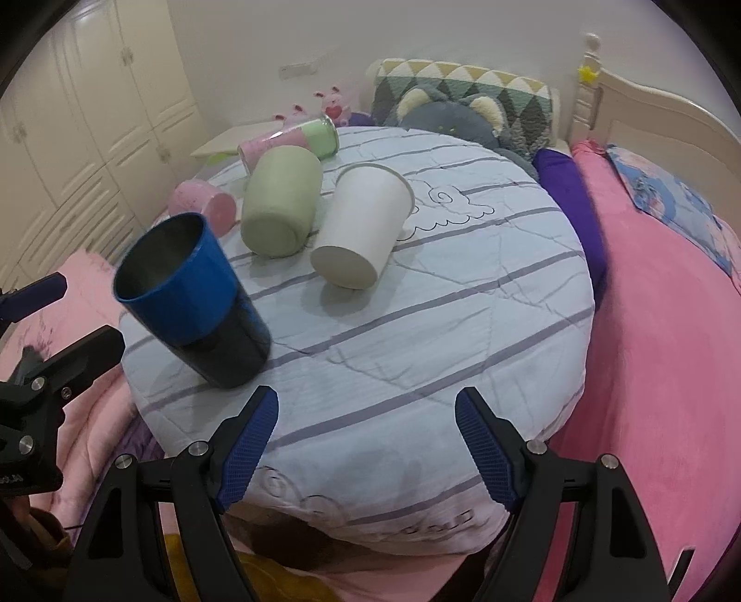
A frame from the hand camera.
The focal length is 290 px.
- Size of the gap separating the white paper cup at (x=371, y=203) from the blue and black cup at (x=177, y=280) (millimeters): 54
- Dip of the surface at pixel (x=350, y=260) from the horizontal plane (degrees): 87
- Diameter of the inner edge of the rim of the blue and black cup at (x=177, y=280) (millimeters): 62
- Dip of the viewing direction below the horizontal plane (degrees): 53
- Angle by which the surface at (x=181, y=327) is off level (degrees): 88
